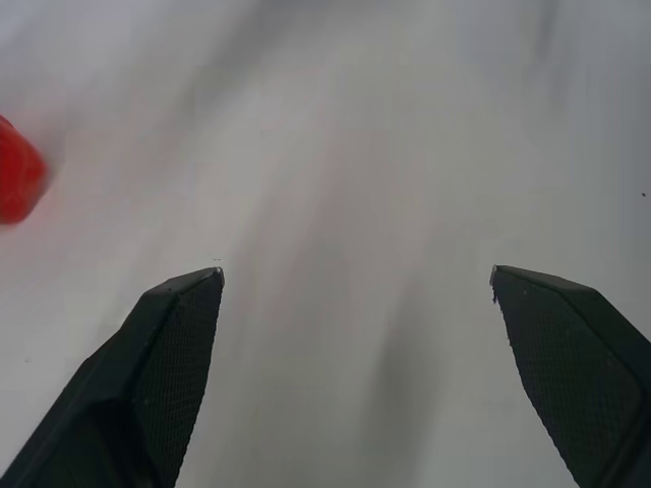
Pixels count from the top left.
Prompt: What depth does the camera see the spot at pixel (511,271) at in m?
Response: 0.095 meters

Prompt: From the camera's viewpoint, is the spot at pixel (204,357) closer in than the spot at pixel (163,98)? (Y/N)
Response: Y

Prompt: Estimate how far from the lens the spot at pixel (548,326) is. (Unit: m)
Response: 0.078 meters

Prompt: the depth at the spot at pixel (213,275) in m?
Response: 0.094 meters

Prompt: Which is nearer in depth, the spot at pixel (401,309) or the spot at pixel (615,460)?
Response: the spot at pixel (615,460)

